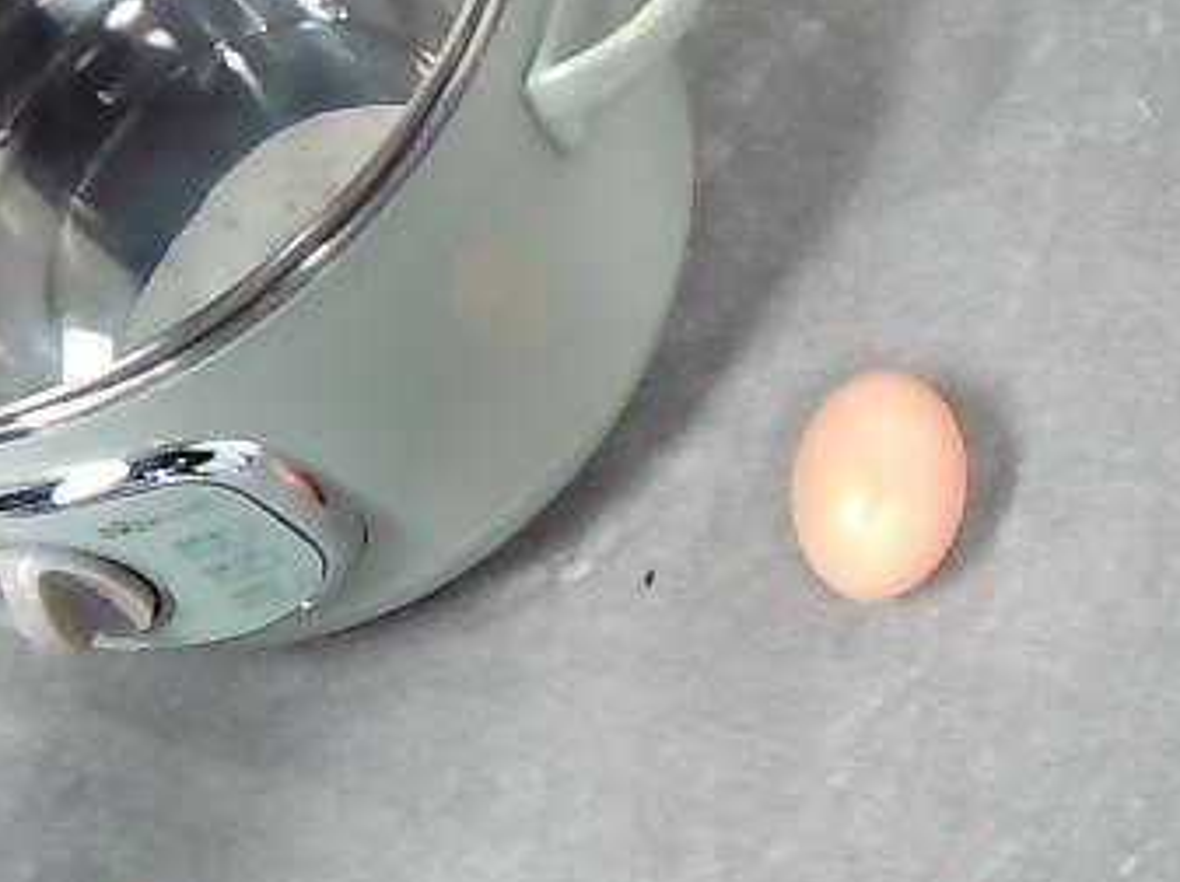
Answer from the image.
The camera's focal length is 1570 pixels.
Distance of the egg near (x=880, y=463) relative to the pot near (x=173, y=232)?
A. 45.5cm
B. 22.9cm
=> B
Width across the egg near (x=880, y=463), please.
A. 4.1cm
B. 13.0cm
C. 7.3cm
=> A
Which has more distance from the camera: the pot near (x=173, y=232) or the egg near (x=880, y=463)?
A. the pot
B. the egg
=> A
